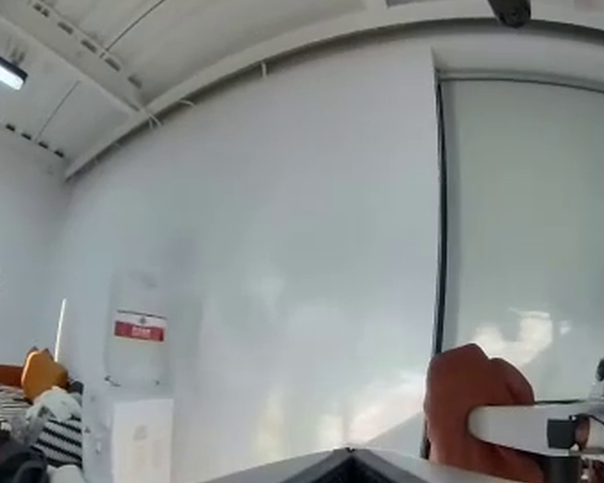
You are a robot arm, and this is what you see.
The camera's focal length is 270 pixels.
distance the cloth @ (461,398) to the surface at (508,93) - 164.4 cm.
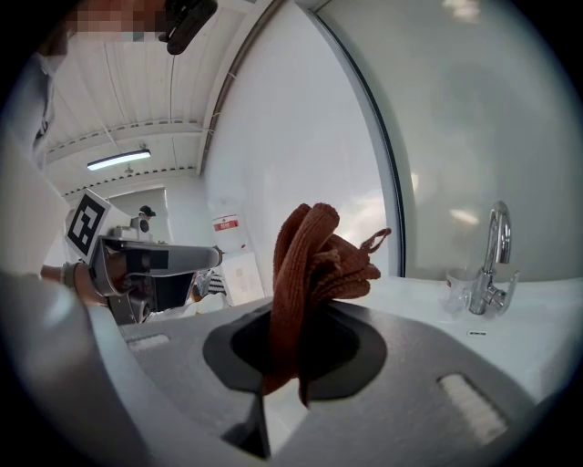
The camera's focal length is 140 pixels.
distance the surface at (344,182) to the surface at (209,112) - 228.7 cm.
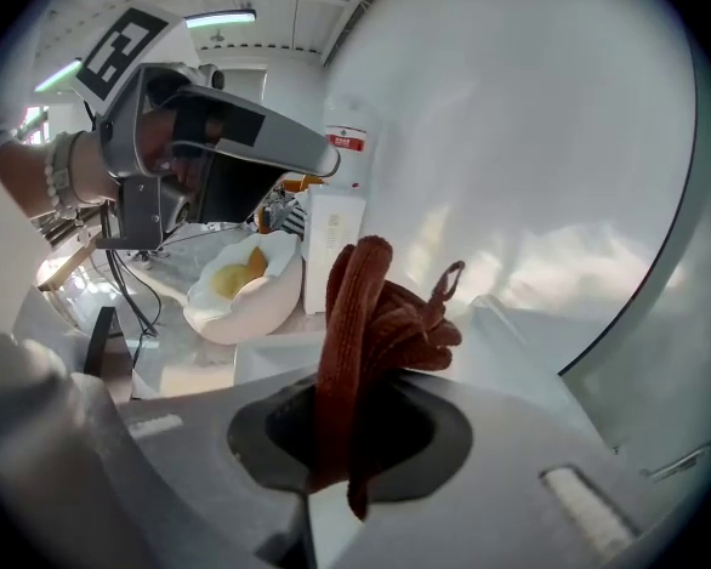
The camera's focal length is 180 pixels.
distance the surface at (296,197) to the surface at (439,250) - 150.8 cm.
